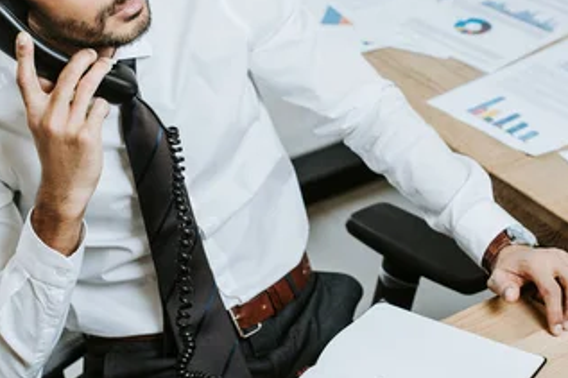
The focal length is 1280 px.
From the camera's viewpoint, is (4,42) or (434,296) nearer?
(4,42)

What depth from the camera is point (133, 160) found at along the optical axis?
1.67 m

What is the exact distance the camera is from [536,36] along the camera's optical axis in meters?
2.21

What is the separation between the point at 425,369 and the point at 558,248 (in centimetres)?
39

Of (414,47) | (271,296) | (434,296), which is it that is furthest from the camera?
(434,296)

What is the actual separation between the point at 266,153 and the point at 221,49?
174 mm

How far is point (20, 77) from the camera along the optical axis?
59.2 inches

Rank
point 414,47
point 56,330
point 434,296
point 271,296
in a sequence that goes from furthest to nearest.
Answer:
point 434,296 → point 414,47 → point 271,296 → point 56,330

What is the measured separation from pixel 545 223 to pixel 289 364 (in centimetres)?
42

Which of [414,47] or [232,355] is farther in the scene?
[414,47]

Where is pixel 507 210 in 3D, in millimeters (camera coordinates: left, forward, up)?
(-331, 1895, -32)

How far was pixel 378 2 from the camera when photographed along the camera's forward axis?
7.65 ft

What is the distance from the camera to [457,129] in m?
1.98

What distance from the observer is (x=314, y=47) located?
6.17ft

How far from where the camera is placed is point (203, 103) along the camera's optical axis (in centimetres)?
177

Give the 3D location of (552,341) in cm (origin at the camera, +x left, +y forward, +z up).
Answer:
(-32, 153, -18)

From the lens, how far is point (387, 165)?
187cm

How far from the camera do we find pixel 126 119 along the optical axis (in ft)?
5.46

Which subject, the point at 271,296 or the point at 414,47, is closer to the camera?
the point at 271,296

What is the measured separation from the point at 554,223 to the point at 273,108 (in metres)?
1.50

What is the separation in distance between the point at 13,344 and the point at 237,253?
393 mm

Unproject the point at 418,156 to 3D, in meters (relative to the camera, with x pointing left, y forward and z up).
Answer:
(-0.19, 1.83, 0.05)

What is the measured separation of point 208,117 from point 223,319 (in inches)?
11.0
